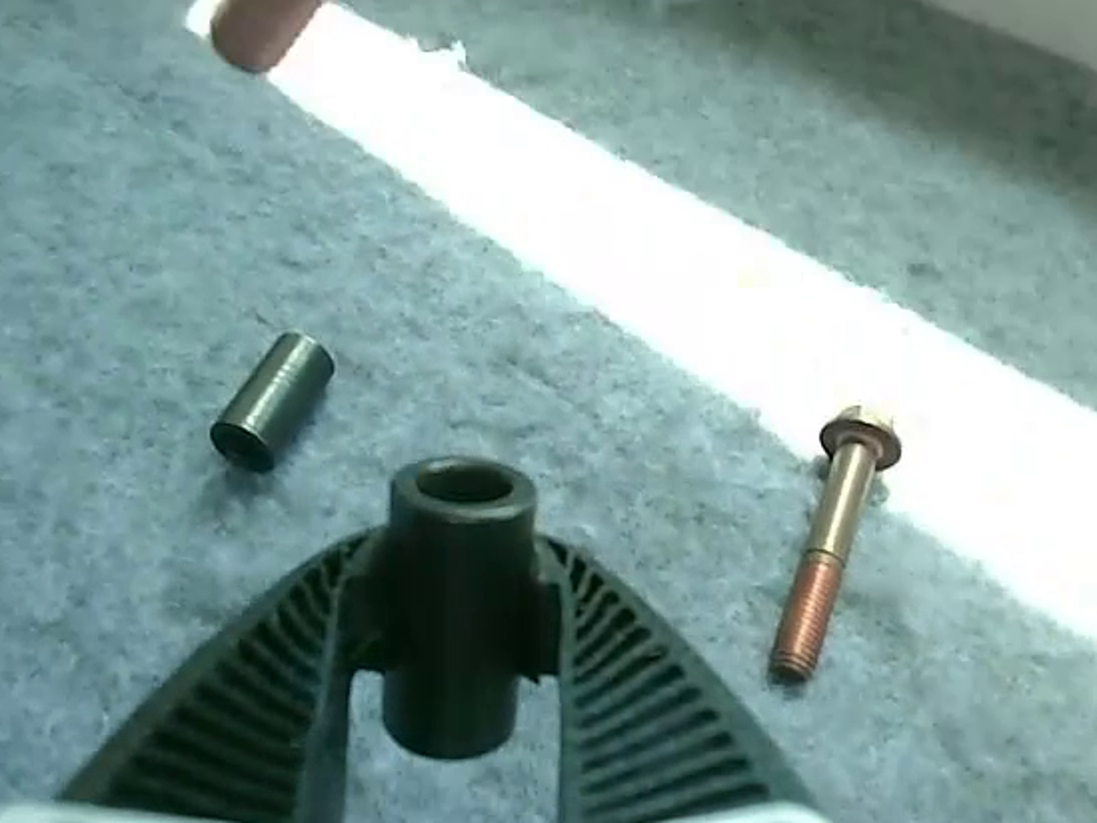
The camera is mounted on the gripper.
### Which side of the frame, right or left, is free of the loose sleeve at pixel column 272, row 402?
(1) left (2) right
2

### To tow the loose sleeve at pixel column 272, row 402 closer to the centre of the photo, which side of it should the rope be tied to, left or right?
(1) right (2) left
1

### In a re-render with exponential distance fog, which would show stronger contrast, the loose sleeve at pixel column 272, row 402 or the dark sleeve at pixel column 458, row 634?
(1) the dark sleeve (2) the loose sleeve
1

